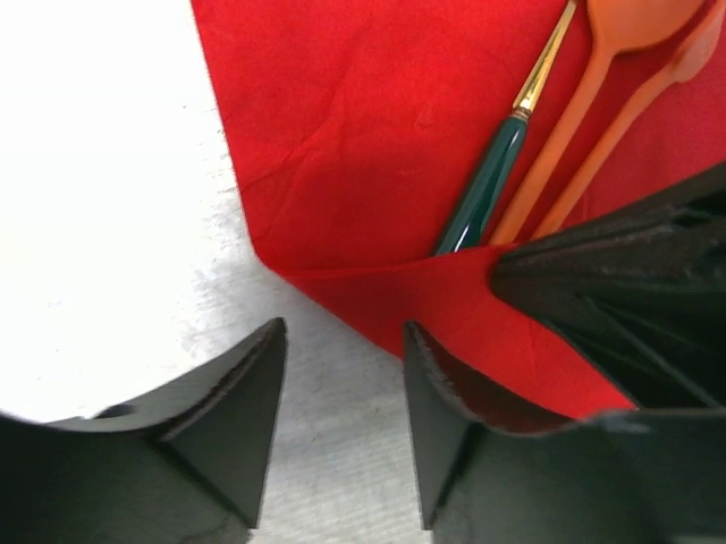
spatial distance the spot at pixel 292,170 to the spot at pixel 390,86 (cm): 4.4
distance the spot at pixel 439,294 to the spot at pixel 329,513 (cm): 10.0
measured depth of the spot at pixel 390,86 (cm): 15.0
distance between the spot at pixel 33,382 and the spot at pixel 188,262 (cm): 6.7
